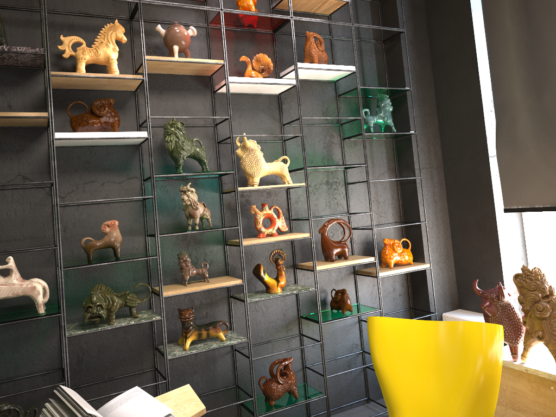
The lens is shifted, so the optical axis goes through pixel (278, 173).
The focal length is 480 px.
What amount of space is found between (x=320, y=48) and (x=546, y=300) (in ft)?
6.80

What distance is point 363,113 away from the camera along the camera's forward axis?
356 centimetres

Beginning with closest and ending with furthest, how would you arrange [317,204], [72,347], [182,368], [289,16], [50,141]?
1. [50,141]
2. [72,347]
3. [182,368]
4. [289,16]
5. [317,204]

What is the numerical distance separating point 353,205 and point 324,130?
610 mm

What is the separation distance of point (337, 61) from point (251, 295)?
6.11 ft

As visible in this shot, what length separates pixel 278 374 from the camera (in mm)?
2979

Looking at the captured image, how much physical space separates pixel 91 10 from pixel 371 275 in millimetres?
2638

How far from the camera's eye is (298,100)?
3.17 meters

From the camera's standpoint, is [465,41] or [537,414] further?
[465,41]

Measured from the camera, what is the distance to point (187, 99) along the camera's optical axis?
10.2 feet

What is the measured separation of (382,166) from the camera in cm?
378

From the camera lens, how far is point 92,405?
269 centimetres

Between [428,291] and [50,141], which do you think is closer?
[50,141]

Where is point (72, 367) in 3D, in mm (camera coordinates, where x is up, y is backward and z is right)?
(-1073, -2660, -1138)

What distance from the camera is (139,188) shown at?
115 inches

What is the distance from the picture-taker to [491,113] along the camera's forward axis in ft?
11.5

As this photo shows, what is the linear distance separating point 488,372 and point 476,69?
2194 mm

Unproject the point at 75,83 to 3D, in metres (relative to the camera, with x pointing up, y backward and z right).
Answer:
(0.50, -2.70, -1.14)

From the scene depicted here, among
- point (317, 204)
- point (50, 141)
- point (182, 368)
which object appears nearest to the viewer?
point (50, 141)

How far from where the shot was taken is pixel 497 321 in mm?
2651

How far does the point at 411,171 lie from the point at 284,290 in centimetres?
140

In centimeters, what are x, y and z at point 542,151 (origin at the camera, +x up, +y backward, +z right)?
(14, -308, 170)

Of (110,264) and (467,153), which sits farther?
(467,153)
